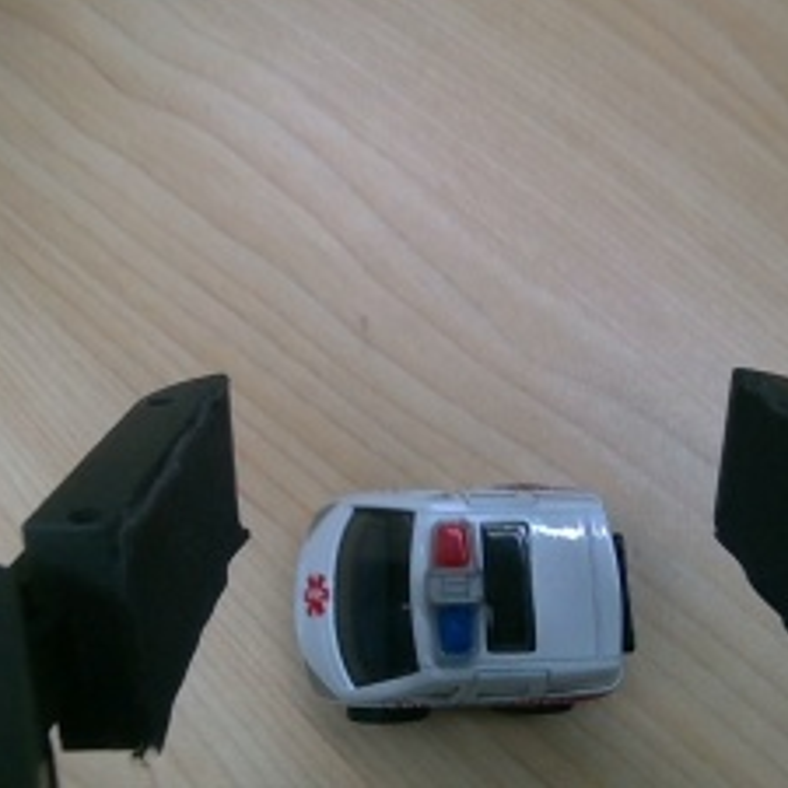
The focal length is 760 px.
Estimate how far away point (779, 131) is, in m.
0.20
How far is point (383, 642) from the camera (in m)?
0.13
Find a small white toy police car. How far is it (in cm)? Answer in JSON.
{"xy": [460, 590], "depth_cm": 12.7}
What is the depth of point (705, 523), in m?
0.17
